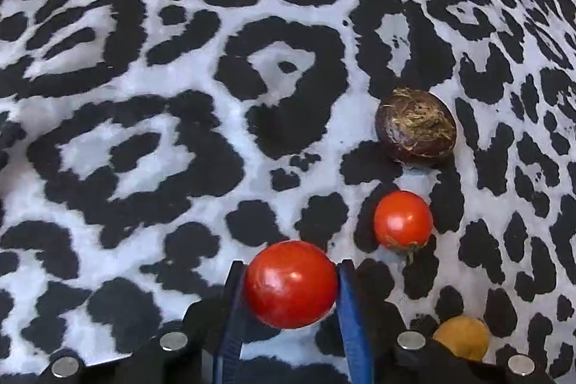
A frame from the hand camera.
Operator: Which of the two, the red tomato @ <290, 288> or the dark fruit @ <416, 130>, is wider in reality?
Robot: dark fruit
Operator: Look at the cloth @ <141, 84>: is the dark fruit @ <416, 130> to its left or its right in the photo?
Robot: right
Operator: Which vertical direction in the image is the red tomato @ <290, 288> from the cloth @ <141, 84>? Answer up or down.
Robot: down
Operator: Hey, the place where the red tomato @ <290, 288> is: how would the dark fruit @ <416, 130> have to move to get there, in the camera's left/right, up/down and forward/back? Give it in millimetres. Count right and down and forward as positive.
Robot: [-59, +55, -60]
